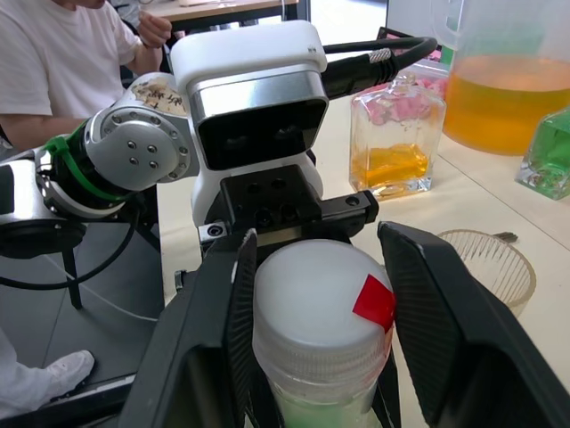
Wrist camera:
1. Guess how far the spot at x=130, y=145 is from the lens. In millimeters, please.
213 millimeters
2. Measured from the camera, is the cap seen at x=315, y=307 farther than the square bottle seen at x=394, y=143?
No
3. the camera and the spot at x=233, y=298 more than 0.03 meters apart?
Yes
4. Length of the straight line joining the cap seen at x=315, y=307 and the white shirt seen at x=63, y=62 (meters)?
1.001 meters
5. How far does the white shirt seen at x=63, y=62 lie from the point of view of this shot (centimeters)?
83.9 centimeters
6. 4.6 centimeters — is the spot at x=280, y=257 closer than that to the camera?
No
